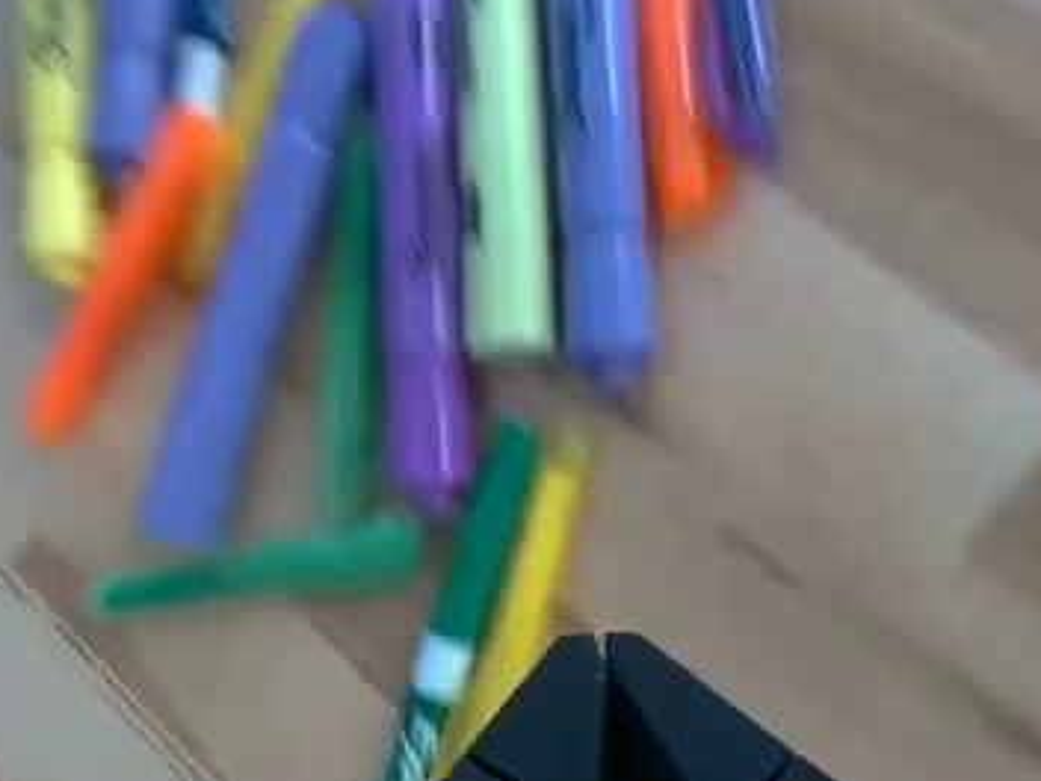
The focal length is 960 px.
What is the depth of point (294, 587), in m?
0.21
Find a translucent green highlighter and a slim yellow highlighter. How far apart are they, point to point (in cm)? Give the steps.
Translucent green highlighter: pixel (504, 125), depth: about 18.7 cm
Slim yellow highlighter: pixel (258, 66), depth: about 21.2 cm
Gap in the image plane: about 6.0 cm
Depth gap = 21.2 - 18.7 = 2.5 cm
Total distance = sqrt(gap in the image plane^2 + depth gap^2) = sqrt(6.0^2 + 2.5^2) = 6.5 cm
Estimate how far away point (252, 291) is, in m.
0.20
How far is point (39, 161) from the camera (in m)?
0.22
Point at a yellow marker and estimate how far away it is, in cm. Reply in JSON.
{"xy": [521, 625], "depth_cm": 19.3}
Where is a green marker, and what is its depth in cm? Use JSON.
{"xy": [359, 560], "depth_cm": 20.3}
